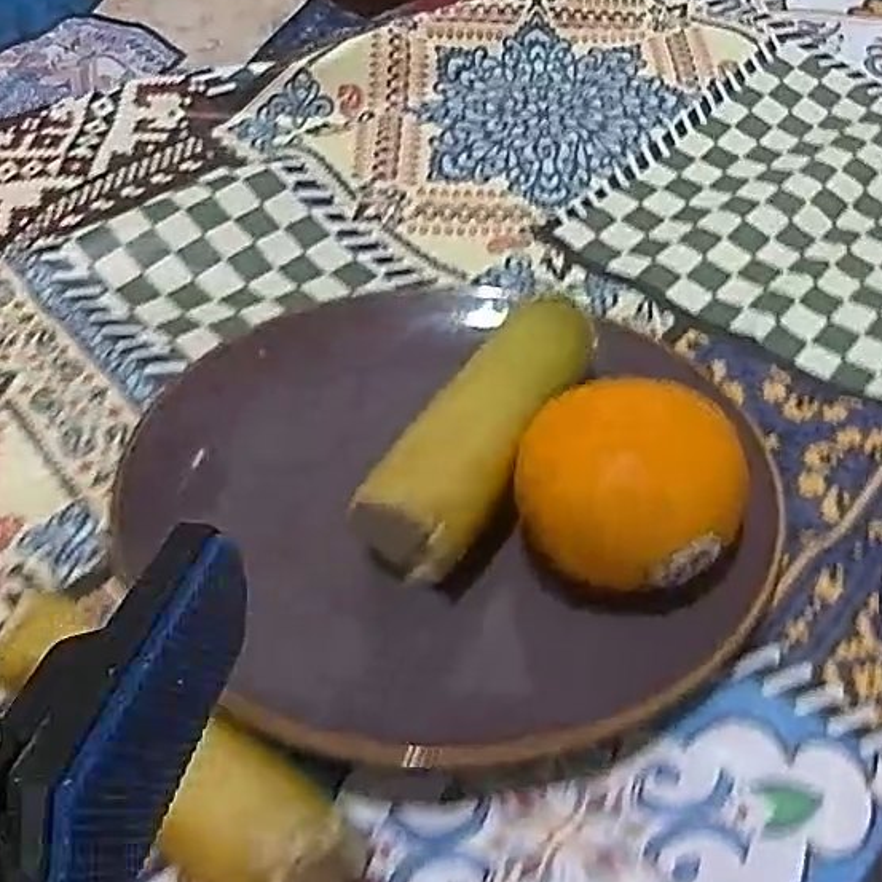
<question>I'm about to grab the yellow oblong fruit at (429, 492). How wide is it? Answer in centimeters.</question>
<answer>It's about 3.0 cm across.</answer>
